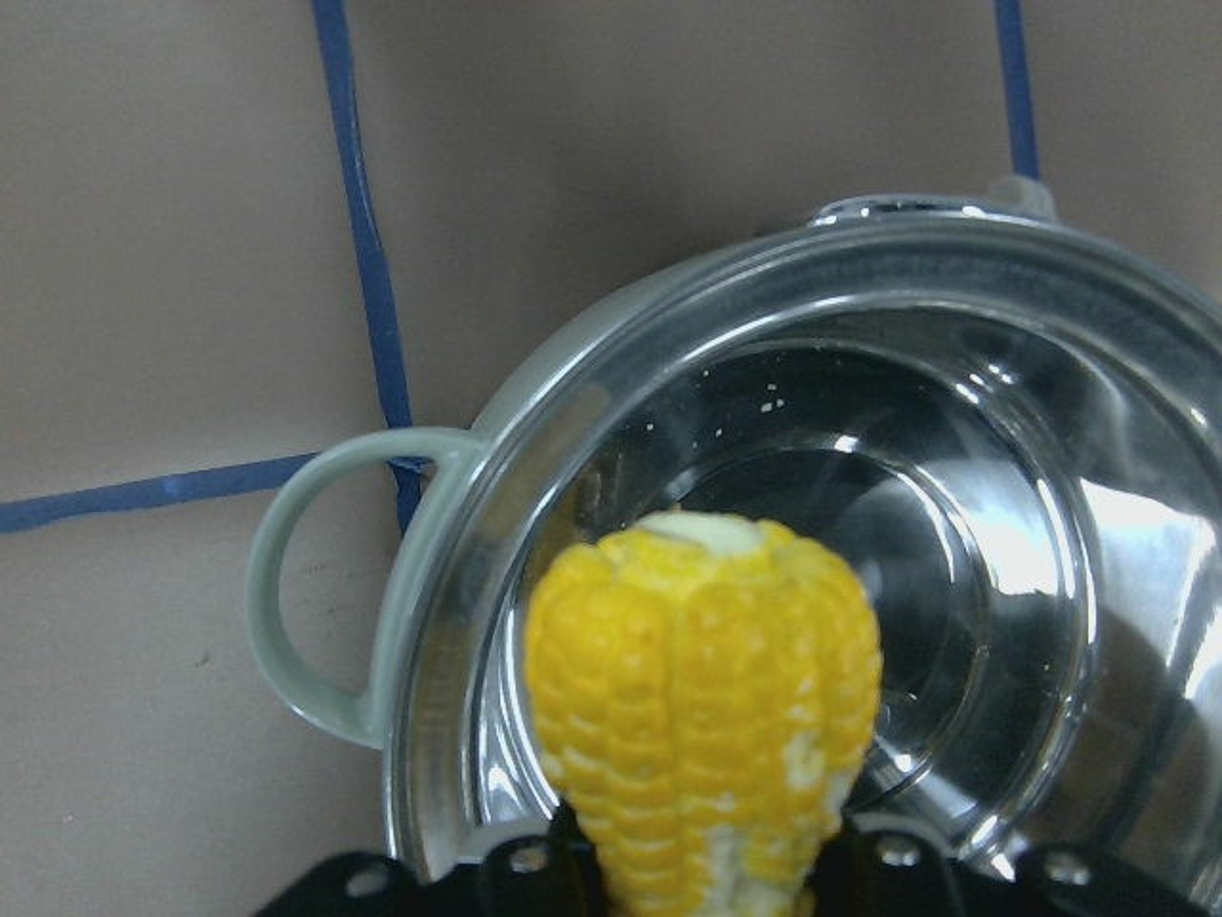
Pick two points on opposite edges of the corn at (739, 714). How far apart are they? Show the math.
Physical size ~ 4.7 cm
Opposite edges: (533, 714), (875, 714)
Apparent size = 875 - 533 = 342 px
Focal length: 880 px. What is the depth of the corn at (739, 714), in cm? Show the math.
Distance = focal length * physical size / apparent size = 880 * 4.7 / 342 = 12.1 cm
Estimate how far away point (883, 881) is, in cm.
10.7
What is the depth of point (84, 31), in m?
0.282
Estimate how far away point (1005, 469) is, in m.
0.276
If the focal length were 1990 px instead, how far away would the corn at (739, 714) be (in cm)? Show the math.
Distance = focal length * physical size / apparent size = 1990 * 4.7 / 342 = 27.3 cm
